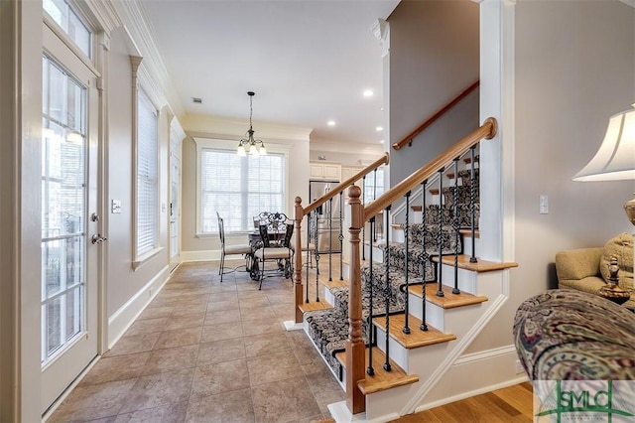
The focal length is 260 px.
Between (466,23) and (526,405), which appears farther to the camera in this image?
(466,23)

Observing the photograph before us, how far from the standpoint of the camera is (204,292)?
3.47 metres

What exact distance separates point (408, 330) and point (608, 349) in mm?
1080

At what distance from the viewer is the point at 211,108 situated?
4.89 m

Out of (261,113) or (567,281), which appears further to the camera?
(261,113)

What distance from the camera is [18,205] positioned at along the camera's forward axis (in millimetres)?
997

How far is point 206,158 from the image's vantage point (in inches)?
217

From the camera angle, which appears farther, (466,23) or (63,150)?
(466,23)

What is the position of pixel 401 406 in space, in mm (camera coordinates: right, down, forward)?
(444, 1033, 1392)

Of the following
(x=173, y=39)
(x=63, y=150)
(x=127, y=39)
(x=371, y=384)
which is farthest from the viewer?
(x=173, y=39)

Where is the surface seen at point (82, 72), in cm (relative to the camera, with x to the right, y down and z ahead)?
(-153, -90, 171)

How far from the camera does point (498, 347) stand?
5.32 feet

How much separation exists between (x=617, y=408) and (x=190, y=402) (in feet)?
5.80

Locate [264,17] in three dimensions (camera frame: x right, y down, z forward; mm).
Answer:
(-518, -1893, 2562)

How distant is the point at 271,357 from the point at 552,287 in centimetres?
201

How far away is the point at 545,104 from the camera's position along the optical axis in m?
1.71

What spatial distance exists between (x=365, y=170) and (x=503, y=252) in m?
1.42

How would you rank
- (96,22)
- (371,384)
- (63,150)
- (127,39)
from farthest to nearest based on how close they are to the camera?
(127,39) → (96,22) → (63,150) → (371,384)

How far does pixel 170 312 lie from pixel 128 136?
1817 millimetres

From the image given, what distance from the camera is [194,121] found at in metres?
5.32

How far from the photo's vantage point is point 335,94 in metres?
4.28

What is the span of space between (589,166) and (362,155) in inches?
249

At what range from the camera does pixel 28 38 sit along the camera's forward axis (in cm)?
102
